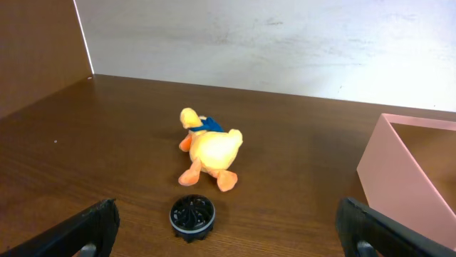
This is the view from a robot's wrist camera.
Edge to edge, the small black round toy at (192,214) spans 4.9 centimetres.
